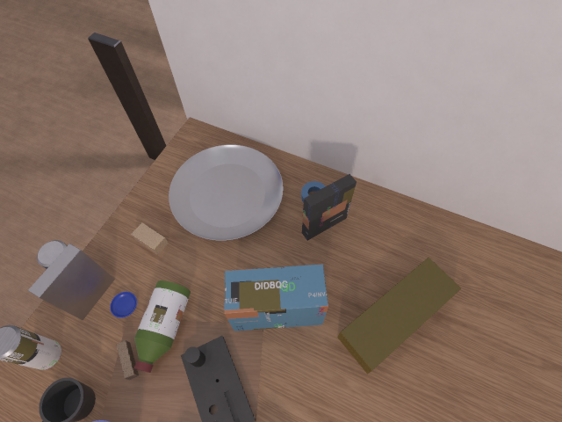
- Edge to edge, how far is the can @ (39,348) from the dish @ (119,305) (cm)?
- ~11 cm
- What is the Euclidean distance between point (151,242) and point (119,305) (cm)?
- ~14 cm
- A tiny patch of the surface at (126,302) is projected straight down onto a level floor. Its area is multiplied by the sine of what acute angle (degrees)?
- ~90 deg
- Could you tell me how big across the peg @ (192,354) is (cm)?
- ~3 cm
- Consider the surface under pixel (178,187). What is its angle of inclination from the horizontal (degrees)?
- ~27 deg
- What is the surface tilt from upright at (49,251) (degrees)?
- ~90 deg
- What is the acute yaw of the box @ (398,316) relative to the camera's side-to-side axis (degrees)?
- ~38 deg
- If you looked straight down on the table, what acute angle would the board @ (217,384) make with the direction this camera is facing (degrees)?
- ~24 deg
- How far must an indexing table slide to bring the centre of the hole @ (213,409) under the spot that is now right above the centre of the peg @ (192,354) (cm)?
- ~9 cm
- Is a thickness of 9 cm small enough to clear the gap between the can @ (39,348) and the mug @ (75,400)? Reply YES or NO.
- NO
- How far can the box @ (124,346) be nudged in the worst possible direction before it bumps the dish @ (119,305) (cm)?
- ~5 cm
